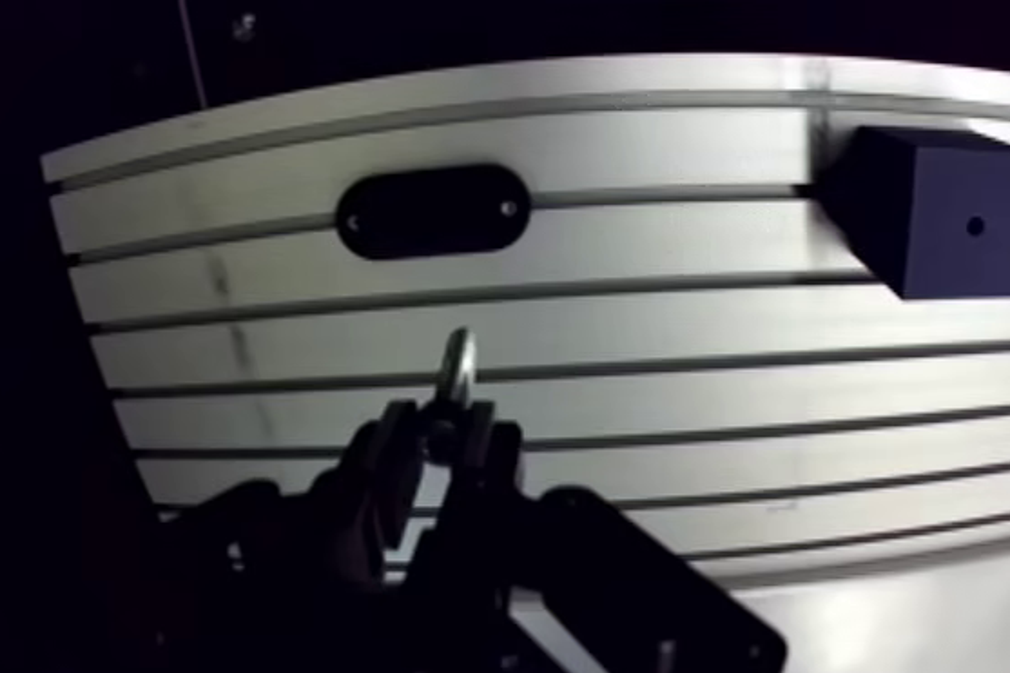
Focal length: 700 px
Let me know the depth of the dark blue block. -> The dark blue block sits about 0.278 m away.
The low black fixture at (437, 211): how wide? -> Roughly 0.044 m.
